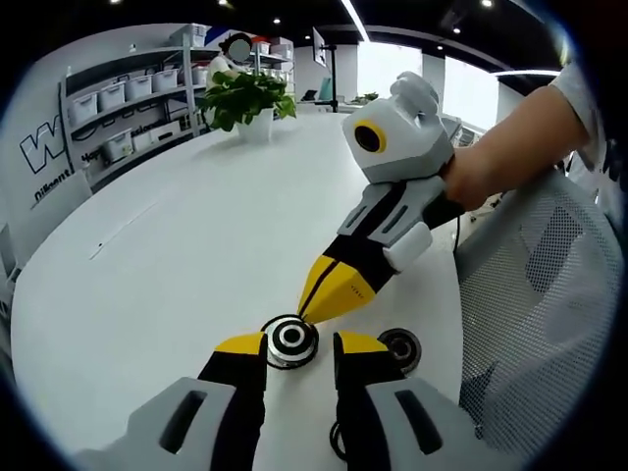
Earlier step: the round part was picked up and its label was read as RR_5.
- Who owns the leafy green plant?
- Can't tell from the photo.
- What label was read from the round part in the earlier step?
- The label read earlier was RR_5.
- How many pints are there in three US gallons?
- There are 24 US pints in three US gallons.
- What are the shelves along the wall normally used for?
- They are normally used for storing things such as bins and containers.
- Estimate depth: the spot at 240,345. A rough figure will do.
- 88 mm.
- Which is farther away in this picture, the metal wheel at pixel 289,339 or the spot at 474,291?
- The spot at 474,291.
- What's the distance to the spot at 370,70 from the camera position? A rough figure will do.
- 3710 mm.
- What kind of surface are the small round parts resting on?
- They are resting on a smooth white tabletop.
